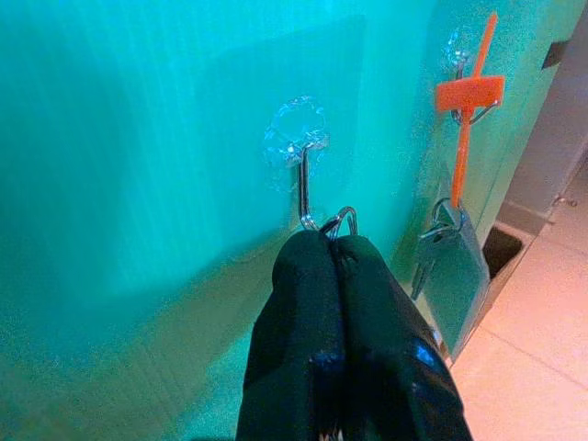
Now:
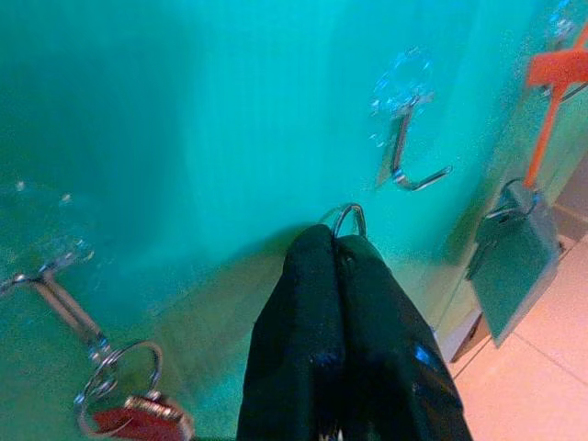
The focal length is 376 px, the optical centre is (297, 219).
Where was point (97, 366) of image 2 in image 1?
out of view
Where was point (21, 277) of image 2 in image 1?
out of view
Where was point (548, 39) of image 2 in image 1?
[447, 70]
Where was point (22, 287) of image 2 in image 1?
out of view
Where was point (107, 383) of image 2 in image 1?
out of view
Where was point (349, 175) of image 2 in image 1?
[263, 225]
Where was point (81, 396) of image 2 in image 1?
out of view
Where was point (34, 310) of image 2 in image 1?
out of view
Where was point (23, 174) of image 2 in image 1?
out of view
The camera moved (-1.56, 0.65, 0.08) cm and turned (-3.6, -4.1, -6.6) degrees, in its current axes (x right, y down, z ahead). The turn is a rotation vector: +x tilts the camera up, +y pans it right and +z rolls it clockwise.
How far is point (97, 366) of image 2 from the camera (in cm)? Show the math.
Match in image 1: out of view, so can't triangulate
Depth by eye ≈ 7.8 cm
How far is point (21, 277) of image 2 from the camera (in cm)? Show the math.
Match in image 1: out of view, so can't triangulate
Depth by eye ≈ 6.0 cm
